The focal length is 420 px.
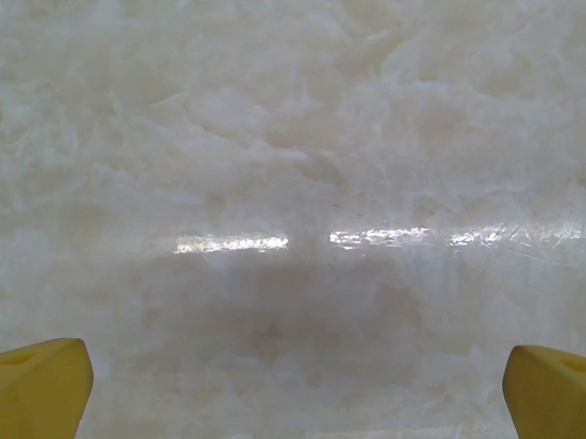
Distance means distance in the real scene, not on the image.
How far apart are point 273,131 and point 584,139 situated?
0.182 metres

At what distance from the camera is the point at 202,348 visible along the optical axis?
0.246 m

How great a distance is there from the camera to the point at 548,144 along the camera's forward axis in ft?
0.791

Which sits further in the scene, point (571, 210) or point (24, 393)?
point (571, 210)

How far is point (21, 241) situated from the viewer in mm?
250

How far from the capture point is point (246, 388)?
245mm

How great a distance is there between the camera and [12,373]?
76 millimetres

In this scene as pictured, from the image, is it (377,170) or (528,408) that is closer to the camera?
(528,408)

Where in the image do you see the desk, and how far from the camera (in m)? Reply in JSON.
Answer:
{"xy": [301, 112], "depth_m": 0.246}

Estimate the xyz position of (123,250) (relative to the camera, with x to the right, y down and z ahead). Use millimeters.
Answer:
(-100, 18, 248)

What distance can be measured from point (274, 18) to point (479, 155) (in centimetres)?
14.6

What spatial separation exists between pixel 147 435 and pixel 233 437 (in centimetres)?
5.1

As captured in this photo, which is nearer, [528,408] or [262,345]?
[528,408]

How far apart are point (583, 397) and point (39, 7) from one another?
12.46 inches

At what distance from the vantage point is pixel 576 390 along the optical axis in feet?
0.238

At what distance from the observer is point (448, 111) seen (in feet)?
0.798

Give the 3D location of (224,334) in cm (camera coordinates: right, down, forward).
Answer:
(-4.0, 6.7, 24.6)

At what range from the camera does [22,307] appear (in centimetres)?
25.0
